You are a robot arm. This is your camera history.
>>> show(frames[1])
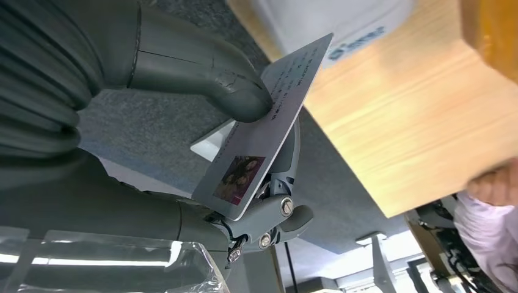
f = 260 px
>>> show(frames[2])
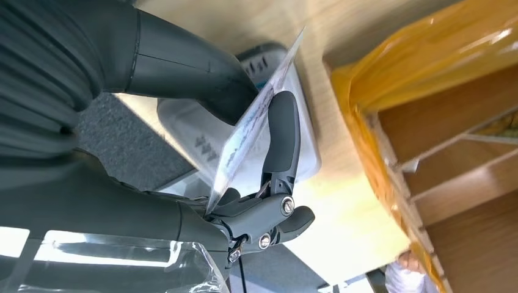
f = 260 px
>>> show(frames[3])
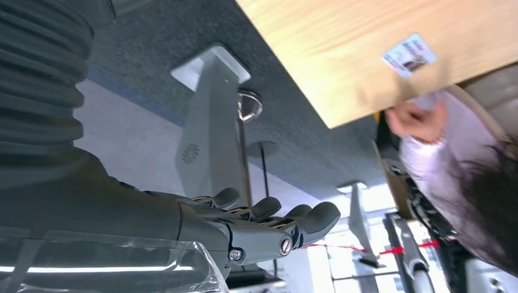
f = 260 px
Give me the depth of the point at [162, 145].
78 inches.
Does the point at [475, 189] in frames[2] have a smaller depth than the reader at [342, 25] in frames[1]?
Nope.
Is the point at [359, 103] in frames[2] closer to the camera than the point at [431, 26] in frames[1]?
Yep.
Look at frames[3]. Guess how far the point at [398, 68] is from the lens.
16 inches.
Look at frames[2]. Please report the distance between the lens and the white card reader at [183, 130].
6 inches.
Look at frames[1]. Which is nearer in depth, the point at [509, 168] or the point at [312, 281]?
The point at [509, 168].
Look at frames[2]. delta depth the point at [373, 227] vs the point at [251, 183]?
7 inches.
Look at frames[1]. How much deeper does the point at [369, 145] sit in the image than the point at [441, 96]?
2 inches.
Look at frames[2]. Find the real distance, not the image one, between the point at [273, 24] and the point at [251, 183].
5 inches.
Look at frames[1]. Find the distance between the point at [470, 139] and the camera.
13 inches.
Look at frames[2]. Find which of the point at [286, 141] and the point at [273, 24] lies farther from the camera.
The point at [273, 24].
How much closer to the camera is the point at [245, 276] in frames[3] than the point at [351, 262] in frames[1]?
123 inches.
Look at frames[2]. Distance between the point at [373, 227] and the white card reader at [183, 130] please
14 inches.
